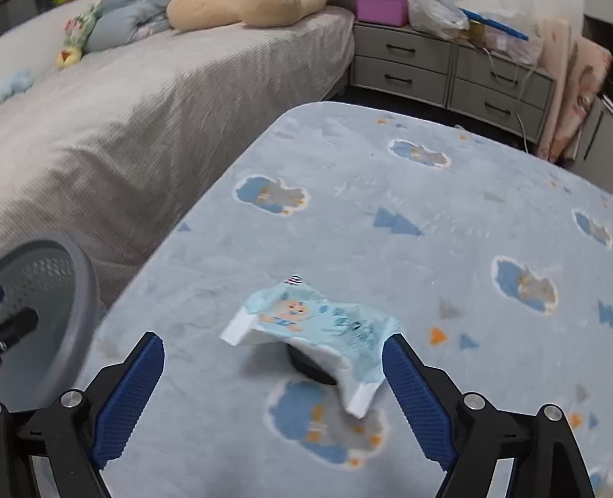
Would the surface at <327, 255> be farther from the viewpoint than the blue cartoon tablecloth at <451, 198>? No.
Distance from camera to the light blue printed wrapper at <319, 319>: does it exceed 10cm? Yes.
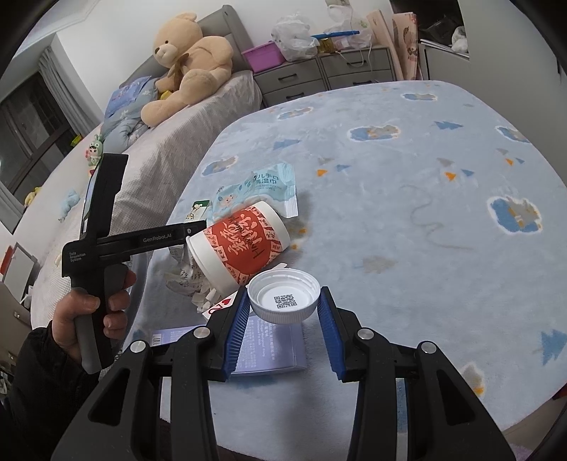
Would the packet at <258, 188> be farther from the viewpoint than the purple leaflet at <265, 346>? Yes.
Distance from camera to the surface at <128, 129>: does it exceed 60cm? Yes.
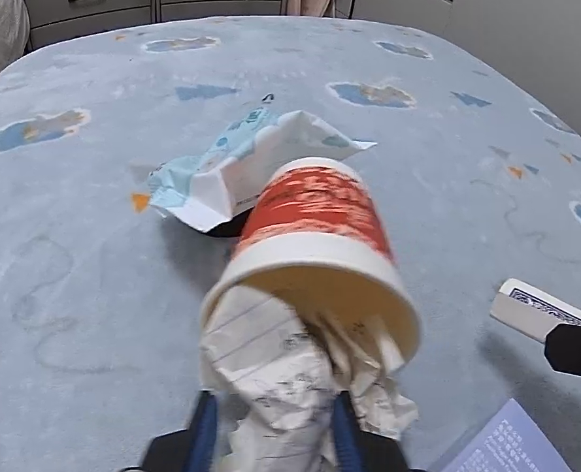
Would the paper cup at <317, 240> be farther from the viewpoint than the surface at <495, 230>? No.
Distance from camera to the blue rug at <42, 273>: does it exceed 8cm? Yes.
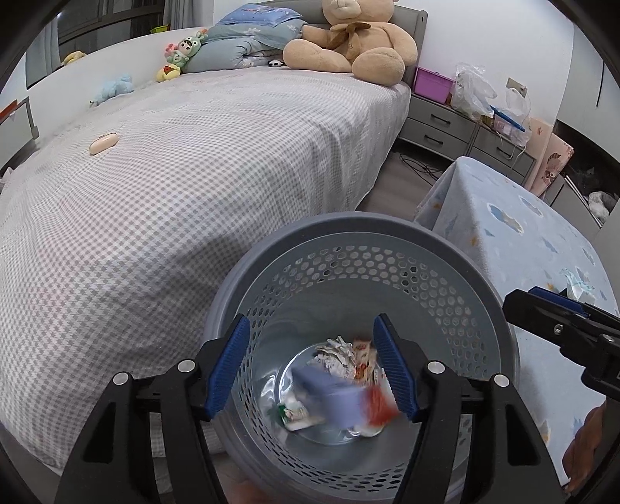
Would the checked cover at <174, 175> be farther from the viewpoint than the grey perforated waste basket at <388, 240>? No.
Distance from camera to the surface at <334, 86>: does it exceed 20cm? Yes.
